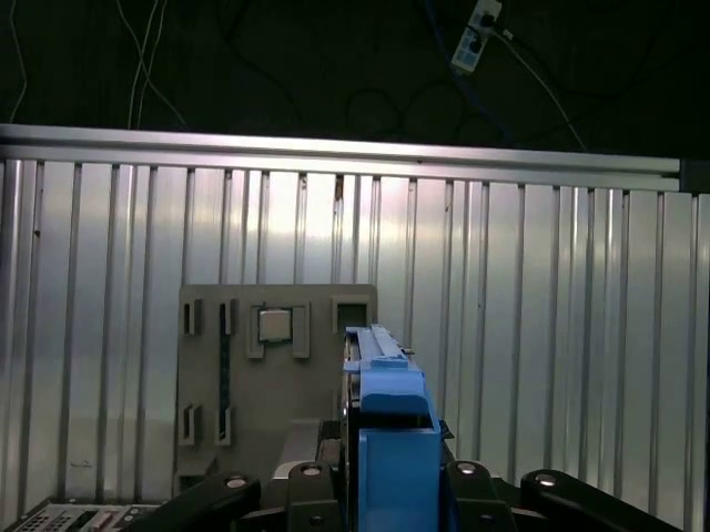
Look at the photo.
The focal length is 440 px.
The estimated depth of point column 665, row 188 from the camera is 0.5 m.
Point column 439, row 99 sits 1.3 m from the camera.
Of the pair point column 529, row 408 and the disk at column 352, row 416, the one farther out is point column 529, row 408.
